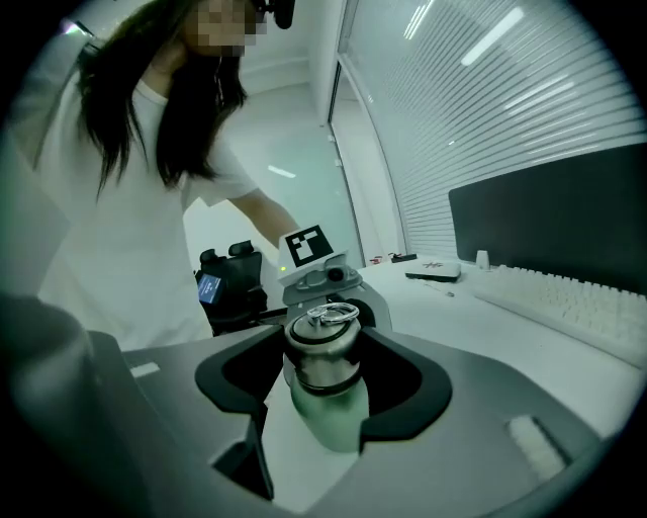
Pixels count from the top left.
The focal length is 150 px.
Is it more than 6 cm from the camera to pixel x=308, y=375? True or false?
true
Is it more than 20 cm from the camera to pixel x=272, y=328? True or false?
false
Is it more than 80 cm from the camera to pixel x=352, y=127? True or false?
true
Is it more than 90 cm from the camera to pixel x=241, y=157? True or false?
true
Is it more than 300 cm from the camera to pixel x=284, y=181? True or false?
false
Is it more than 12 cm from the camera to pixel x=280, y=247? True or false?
true
